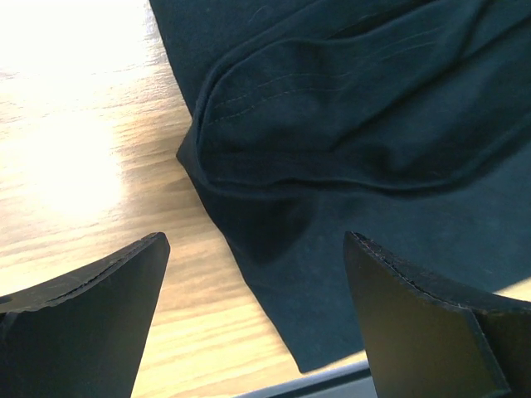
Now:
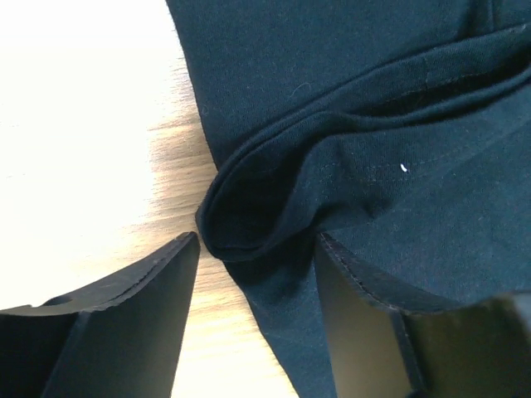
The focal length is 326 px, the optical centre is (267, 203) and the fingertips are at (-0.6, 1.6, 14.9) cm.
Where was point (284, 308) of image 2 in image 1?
[272, 258]
